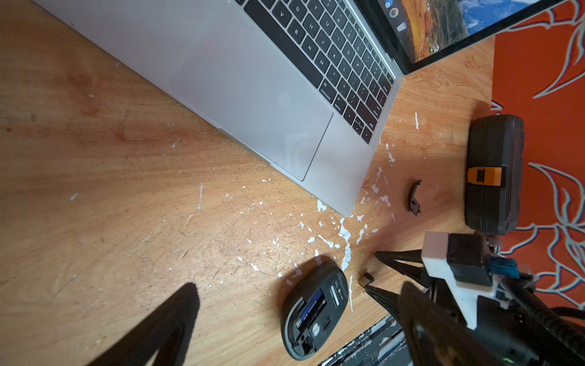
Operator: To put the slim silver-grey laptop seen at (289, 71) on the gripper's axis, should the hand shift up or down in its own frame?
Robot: Up.
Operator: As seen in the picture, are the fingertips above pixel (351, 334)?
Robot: Yes.
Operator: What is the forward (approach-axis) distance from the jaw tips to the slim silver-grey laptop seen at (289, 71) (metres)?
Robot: Around 0.159 metres.
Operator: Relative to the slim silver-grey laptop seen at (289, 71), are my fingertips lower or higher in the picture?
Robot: Lower.
